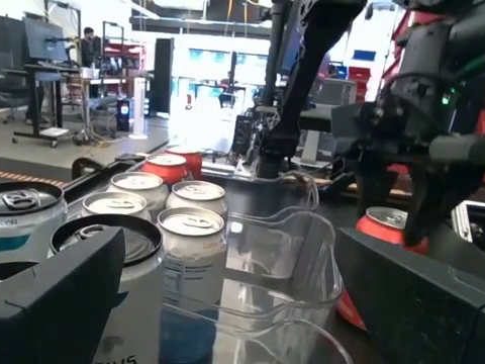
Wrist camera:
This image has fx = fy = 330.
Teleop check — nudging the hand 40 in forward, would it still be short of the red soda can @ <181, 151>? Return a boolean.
false
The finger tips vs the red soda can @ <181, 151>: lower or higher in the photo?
The finger tips are lower in the photo.
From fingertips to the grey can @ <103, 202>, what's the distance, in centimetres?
Estimated at 20.6 cm.
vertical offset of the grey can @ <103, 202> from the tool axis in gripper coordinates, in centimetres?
It's 5.8 cm down in the gripper's frame.
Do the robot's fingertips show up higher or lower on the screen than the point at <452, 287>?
In the picture, the robot's fingertips appear higher than the point at <452, 287>.
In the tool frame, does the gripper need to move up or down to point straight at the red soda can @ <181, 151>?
Move the gripper down.
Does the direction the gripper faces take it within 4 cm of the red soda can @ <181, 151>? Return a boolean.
false
